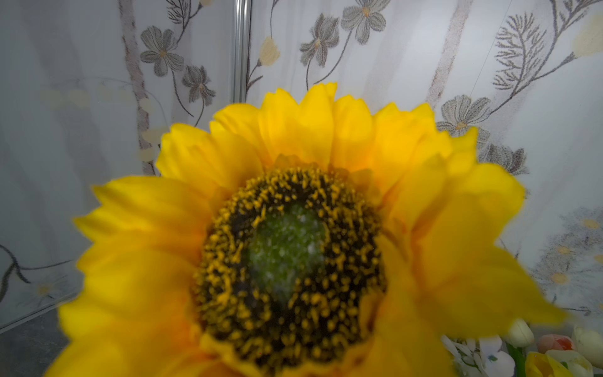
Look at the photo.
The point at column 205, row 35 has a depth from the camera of 0.563 m.
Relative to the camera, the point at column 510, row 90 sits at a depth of 0.354 m.
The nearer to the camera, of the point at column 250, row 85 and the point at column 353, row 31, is the point at column 353, row 31.
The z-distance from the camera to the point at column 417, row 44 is 0.413 m.
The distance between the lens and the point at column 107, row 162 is 0.502 m.
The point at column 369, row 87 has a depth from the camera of 0.478 m.
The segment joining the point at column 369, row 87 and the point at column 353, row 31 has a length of 0.121 m.
